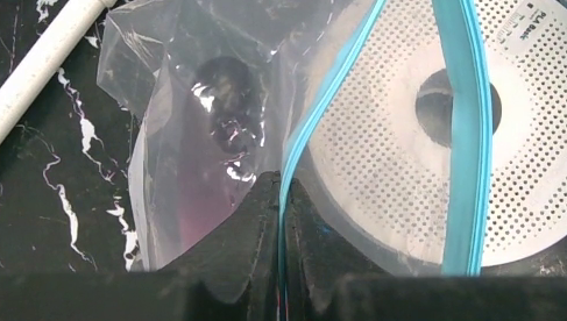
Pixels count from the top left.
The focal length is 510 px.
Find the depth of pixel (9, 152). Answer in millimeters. Somewhere near 413 mm.
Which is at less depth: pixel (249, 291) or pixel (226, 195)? The closer one is pixel (249, 291).
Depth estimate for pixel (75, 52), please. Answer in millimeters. Its depth is about 421 mm.
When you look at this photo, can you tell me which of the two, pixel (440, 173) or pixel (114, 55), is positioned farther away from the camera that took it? Pixel (114, 55) sits farther back.
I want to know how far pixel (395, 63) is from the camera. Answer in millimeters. The camera is 327 mm from pixel (395, 63).
